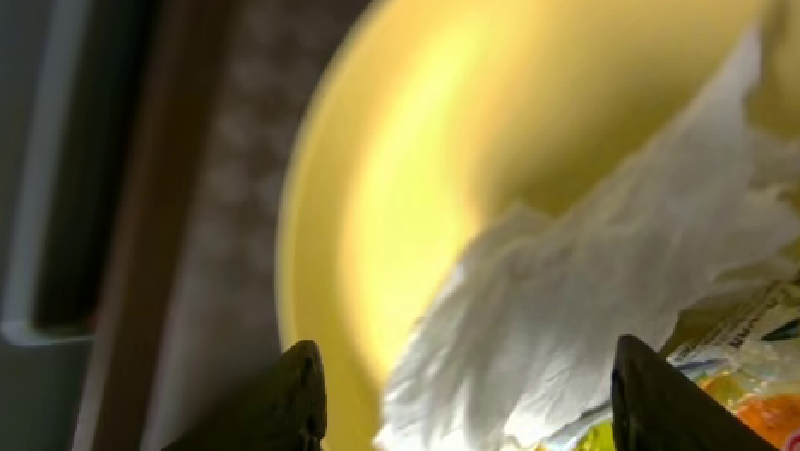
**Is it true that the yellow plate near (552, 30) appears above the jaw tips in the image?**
yes

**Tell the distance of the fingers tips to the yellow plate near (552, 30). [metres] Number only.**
0.088

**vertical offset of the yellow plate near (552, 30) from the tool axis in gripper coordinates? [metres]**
0.049 up

